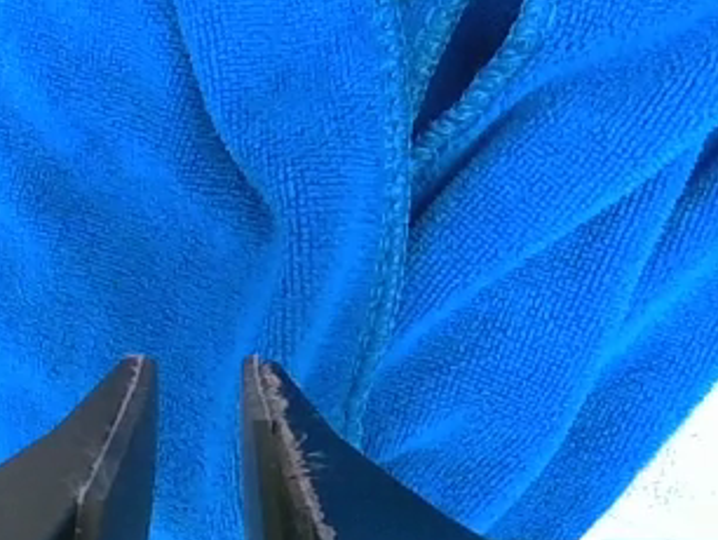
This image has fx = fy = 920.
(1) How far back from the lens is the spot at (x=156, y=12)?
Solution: 17.3 centimetres
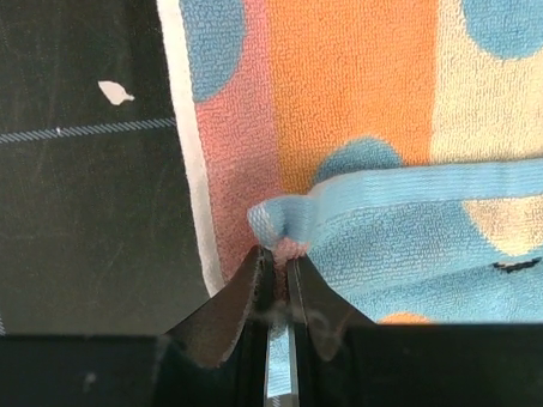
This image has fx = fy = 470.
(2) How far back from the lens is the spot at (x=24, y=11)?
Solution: 15.3 centimetres
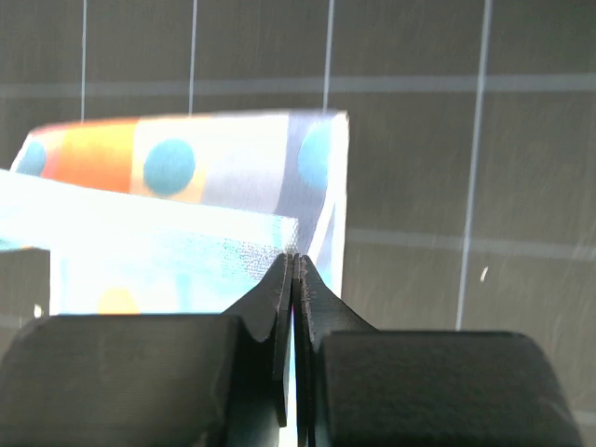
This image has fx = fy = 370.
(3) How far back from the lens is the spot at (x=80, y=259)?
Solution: 24.8 centimetres
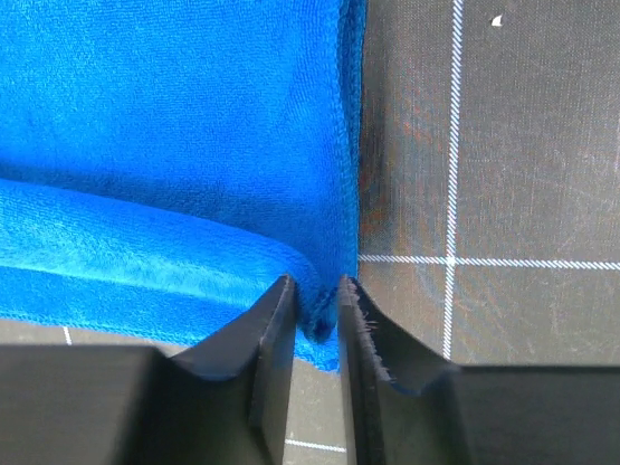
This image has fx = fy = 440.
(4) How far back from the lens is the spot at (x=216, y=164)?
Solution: 18.0 centimetres
